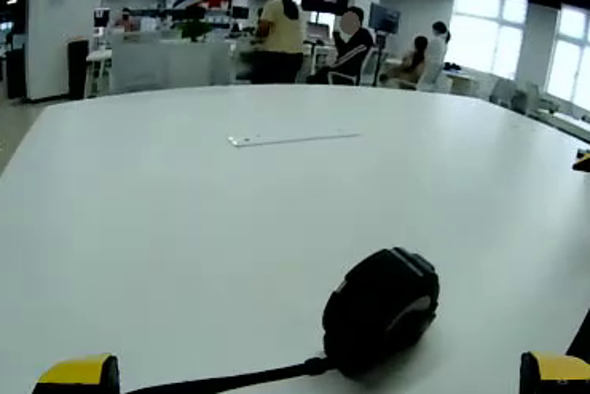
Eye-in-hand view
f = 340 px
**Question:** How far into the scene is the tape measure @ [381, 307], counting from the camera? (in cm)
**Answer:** 20.3 cm

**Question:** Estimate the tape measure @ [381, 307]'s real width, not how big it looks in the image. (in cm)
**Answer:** 8.9 cm

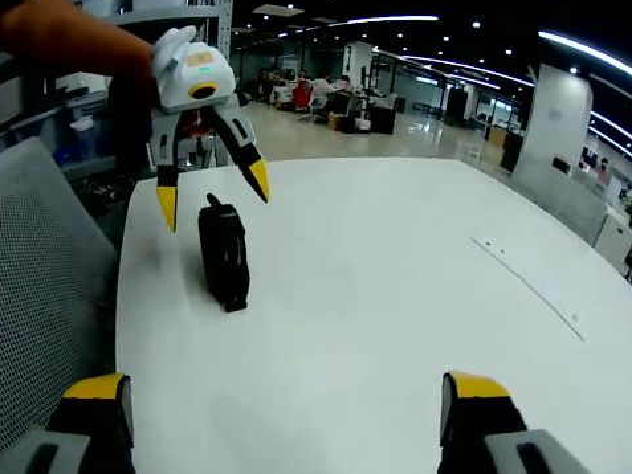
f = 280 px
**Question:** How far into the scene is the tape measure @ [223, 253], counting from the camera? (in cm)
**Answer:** 27.5 cm

